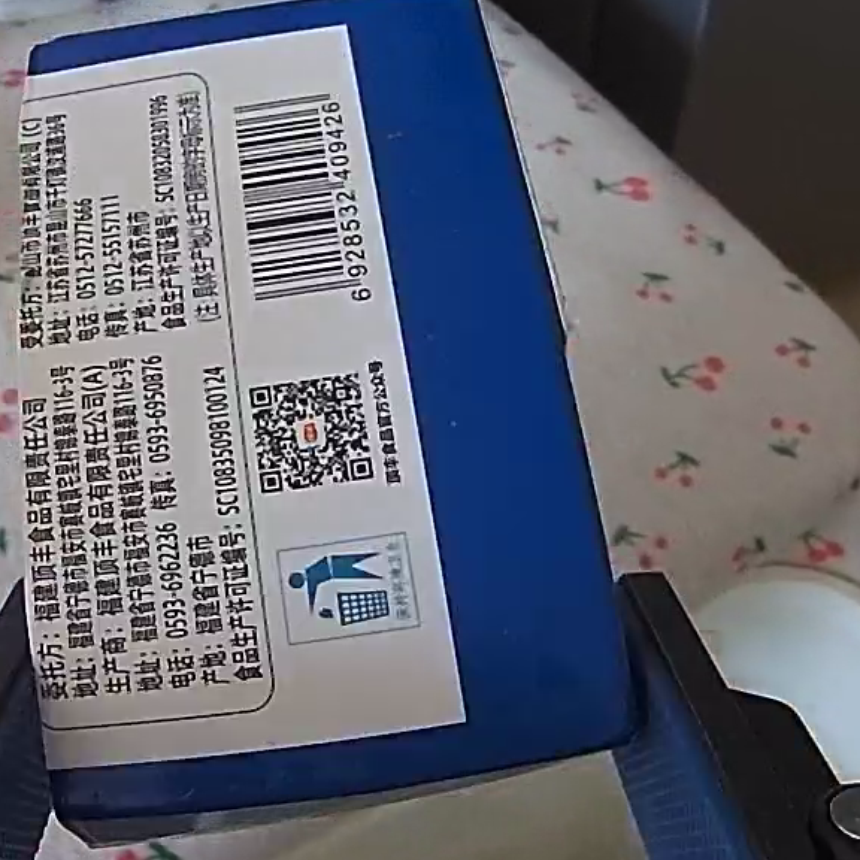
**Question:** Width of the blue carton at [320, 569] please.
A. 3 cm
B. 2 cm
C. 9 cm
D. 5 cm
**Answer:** D

